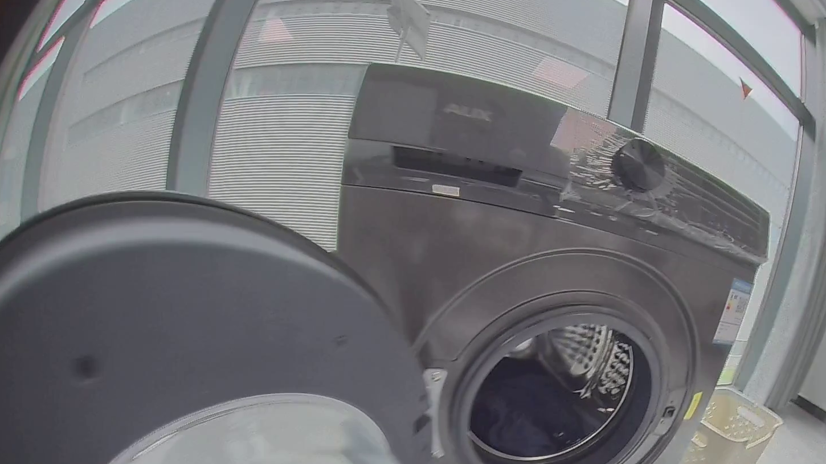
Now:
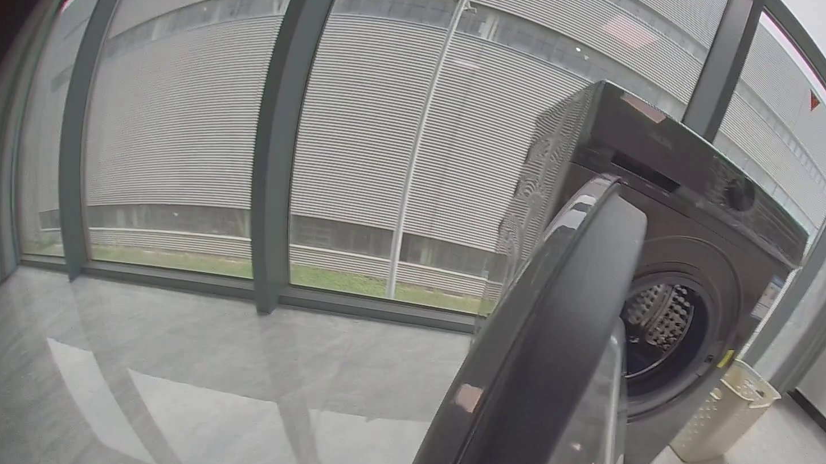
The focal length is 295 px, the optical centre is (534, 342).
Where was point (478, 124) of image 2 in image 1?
hidden
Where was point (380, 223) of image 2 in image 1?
hidden
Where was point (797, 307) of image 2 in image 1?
[780, 310]
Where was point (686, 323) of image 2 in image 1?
[629, 370]
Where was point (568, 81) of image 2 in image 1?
hidden
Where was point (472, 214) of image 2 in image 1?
hidden
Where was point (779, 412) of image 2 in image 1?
[786, 428]
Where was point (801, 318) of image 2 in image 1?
[787, 320]
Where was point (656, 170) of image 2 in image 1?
[471, 158]
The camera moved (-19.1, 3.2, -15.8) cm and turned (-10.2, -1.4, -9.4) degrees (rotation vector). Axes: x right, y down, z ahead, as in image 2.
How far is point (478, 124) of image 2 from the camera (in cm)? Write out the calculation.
Match in image 1: hidden, so can't triangulate
Depth by eye: about 86.9 cm
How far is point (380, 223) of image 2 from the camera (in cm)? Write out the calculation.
Match in image 1: hidden, so can't triangulate
Depth by eye: about 99.0 cm
